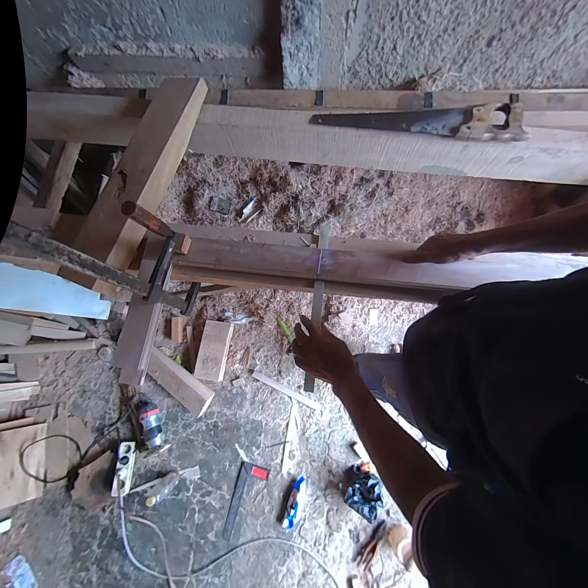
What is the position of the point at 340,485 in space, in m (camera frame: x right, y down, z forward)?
(0.187, 0.770, 1.062)

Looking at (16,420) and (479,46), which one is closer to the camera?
(479,46)

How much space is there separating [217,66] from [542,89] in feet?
3.258

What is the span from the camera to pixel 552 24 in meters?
0.669

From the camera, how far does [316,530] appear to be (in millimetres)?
1077

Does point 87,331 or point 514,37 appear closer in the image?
point 514,37

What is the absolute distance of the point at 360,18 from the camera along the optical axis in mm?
678

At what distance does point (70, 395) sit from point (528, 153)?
6.330ft

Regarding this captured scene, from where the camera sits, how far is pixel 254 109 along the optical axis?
71.2cm

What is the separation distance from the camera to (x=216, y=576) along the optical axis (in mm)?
1069

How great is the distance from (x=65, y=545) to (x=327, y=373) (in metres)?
1.488

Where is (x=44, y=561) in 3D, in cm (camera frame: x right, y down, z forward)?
(-104.3, 112.0, 110.3)

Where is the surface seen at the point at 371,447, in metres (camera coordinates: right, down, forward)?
(0.112, 0.220, 0.379)

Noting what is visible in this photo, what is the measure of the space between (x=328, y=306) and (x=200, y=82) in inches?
35.47

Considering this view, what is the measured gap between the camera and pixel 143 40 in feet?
2.578

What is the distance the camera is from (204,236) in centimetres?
66.5

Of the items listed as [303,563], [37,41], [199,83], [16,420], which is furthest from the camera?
[16,420]

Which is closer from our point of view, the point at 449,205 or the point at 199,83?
the point at 199,83

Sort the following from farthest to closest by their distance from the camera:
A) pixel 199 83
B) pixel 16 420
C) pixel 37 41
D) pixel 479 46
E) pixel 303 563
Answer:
pixel 16 420, pixel 303 563, pixel 37 41, pixel 479 46, pixel 199 83

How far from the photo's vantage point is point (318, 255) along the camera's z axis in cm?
60.6

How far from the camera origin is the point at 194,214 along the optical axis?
124.5 centimetres

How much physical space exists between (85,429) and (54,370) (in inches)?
12.82

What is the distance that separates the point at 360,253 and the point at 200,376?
3.081 ft
